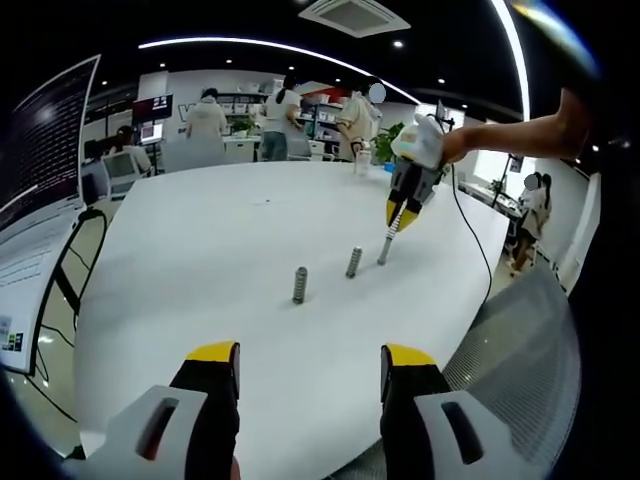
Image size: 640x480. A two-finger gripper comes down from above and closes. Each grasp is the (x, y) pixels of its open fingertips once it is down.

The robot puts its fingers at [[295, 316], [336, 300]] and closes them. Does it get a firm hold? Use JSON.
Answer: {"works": false, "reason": "misses"}

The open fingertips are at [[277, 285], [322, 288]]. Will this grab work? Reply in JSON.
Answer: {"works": true}

